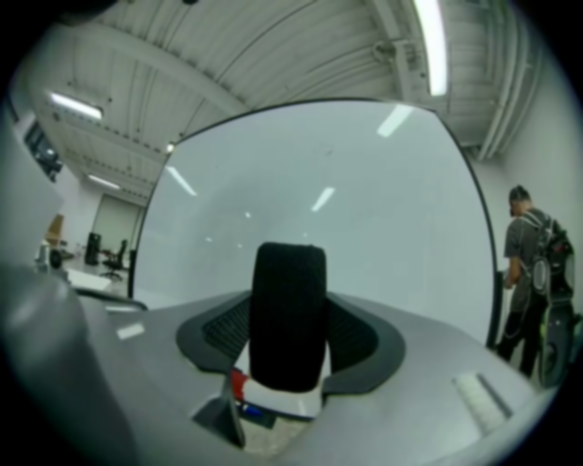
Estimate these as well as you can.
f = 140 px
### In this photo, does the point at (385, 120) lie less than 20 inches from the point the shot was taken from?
Yes.

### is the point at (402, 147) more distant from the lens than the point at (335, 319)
Yes.

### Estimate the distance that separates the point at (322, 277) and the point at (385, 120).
17.2 inches.

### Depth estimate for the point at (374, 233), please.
8.6 inches.

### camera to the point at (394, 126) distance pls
10.1 inches.

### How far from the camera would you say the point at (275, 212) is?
10.7 inches.

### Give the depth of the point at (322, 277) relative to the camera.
3.6 inches.

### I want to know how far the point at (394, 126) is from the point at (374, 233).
12.2 inches.

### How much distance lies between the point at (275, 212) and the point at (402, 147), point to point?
13.0 inches.

